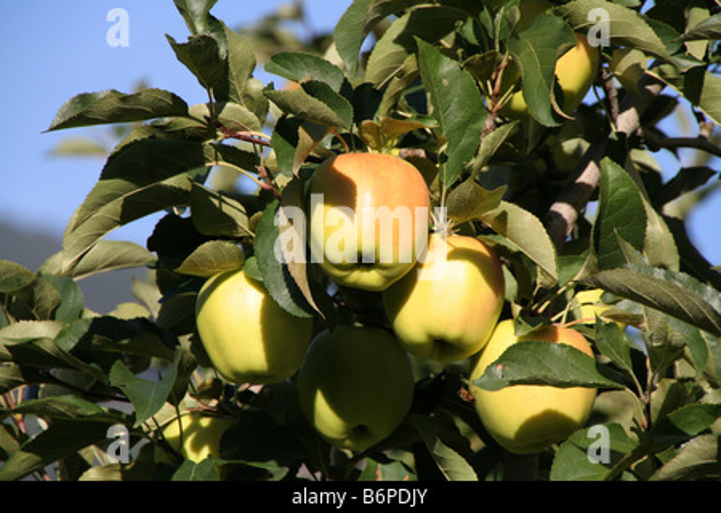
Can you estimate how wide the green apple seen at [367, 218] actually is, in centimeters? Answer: The green apple seen at [367, 218]: about 6.8 cm.
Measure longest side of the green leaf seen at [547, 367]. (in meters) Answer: About 0.078 m, I think.
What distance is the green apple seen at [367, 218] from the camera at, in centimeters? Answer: Approximately 74.1 cm.
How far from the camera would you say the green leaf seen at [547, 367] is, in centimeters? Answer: The depth is 73.9 cm.
